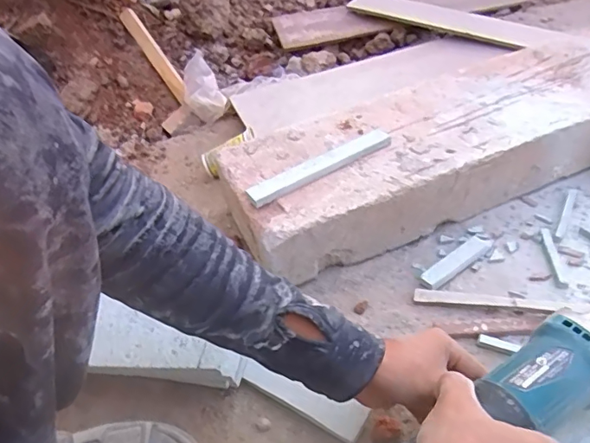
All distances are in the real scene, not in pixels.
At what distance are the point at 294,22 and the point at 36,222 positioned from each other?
1015 millimetres

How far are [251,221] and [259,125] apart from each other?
32.3 centimetres

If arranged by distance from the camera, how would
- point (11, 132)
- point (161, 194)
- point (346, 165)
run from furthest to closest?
1. point (346, 165)
2. point (161, 194)
3. point (11, 132)

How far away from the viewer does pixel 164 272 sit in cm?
35.3

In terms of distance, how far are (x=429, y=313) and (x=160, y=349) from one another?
0.30 m

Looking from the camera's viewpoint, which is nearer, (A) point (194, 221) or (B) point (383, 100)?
(A) point (194, 221)

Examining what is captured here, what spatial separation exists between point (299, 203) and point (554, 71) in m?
0.46

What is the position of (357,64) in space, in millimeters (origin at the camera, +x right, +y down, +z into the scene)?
(129, -322, 1026)

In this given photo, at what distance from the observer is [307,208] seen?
574mm

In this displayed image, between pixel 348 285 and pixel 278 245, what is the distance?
113 millimetres

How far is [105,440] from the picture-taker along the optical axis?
44.4 cm

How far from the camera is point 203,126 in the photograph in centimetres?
93.1

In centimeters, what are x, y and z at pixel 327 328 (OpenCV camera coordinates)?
(2.5, 8.2, 38.4)

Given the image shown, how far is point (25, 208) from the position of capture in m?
0.17

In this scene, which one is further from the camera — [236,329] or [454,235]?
[454,235]

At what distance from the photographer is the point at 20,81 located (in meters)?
0.17

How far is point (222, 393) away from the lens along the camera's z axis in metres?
0.52

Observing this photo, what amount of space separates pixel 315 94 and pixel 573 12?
64.2cm

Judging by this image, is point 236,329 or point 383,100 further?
point 383,100

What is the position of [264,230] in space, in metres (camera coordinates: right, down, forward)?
(-0.035, 0.010, 0.564)

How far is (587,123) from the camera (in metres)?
0.66

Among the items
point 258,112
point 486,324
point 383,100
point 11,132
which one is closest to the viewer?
point 11,132

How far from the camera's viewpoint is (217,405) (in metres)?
0.51
